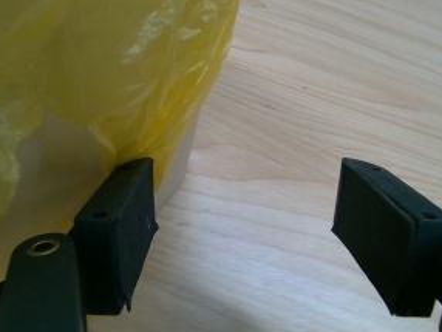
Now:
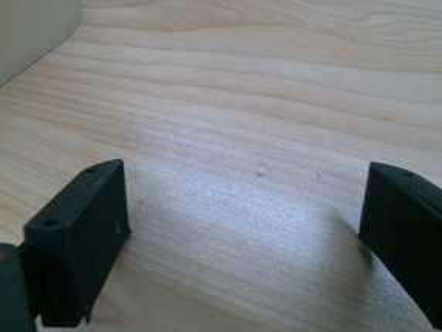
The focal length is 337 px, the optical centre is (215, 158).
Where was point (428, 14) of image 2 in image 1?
[435, 182]
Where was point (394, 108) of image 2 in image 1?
hidden
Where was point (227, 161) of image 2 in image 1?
[279, 323]
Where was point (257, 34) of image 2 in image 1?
[299, 190]
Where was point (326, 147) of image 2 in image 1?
[359, 314]
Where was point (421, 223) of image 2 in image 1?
on the gripper
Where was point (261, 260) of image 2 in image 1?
out of view
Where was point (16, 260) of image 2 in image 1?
on the gripper
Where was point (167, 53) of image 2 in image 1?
[225, 203]
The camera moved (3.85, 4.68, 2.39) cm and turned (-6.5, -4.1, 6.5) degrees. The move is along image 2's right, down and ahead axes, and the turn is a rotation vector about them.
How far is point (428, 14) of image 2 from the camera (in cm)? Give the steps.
In image 1: (435, 182)
Lens distortion: small
With the camera's turn undone = (435, 182) rotated by (6.5, 4.1, -6.5) degrees = (471, 116)
Parallax in y = 116 - 14 = 102 px
Pixels from centre = 116 - 158 = -42 px
Depth = (focal length × move down - pixels from centre × move ahead) / parallax = (337 × 4.68 - (-42) × 2.39) / 102 = (1577.16 - (-100.38)) / 102 = 1677.54 / 102 = 16.4 cm
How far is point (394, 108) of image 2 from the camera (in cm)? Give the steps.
In image 1: hidden, so can't triangulate
Depth by eye ≈ 13.1 cm
